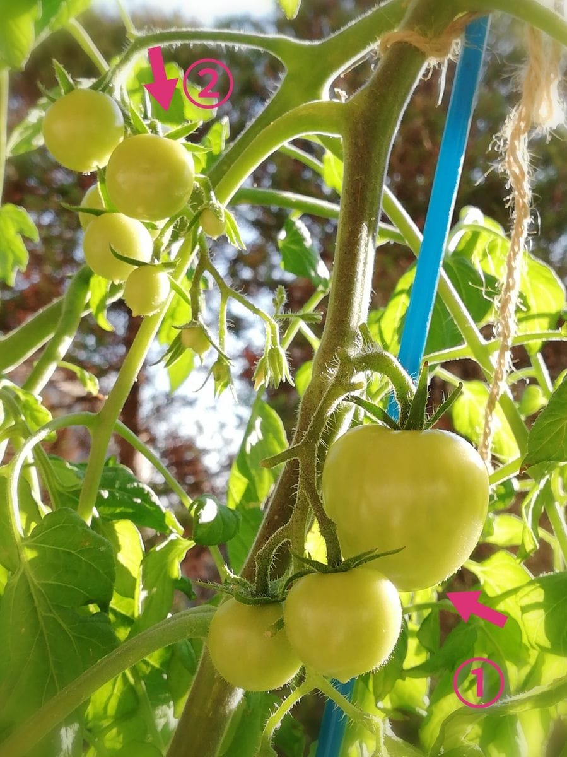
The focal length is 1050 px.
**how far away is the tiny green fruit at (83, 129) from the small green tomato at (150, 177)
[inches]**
1.4 in

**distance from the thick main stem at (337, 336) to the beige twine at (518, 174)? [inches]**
5.3 in

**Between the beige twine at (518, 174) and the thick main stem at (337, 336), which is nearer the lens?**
the thick main stem

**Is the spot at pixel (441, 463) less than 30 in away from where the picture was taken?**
yes

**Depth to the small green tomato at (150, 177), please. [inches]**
14.4 in

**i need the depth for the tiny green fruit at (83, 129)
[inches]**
15.0 in

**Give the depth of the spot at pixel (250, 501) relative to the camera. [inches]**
24.0 in

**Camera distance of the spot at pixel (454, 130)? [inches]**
17.3 in

